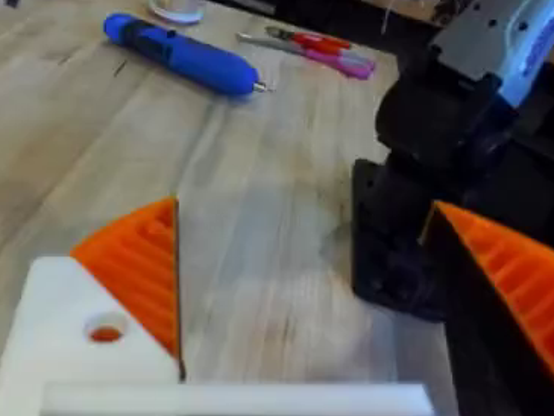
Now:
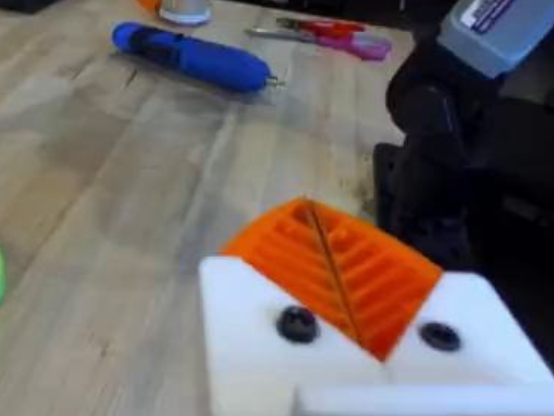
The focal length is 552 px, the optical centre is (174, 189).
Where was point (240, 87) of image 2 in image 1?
[228, 89]
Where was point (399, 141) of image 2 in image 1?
[381, 158]
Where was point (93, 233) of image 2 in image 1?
[72, 220]
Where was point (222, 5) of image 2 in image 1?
[213, 8]
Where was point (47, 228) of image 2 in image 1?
[26, 211]
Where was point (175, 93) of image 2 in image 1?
[162, 89]
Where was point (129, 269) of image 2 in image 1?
hidden
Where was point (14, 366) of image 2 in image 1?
out of view
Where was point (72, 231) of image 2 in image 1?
[50, 216]
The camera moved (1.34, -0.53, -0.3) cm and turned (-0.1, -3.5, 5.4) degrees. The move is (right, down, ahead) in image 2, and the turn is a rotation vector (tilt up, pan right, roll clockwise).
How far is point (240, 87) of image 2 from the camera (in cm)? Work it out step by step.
Same point in image 1: (228, 89)
Lens distortion: small
Corrected for the turn = (228, 89) rotated by (0.1, 3.5, -5.4) degrees = (252, 81)
Shift in x = 252 - 240 = 12 px
Pixels from centre = 252 - 174 = 78 px
Depth = (focal length * move right - pixels from centre * move ahead) / shift = (552 * 1.34 - 78 * (-0.3)) / 12 = (739.68 - (-23.4)) / 12 = 763.08 / 12 = 63.6 cm
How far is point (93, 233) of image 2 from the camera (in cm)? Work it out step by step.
Same point in image 1: (72, 220)
Lens distortion: small
Corrected for the turn = (72, 220) rotated by (0.1, 3.5, -5.4) degrees = (110, 227)
Shift in x = 110 - 93 = 17 px
Pixels from centre = 110 - 174 = -64 px
Depth = (focal length * move right - pixels from centre * move ahead) / shift = (552 * 1.34 - (-64) * (-0.3)) / 17 = (739.68 - 19.2) / 17 = 720.48 / 17 = 42.4 cm
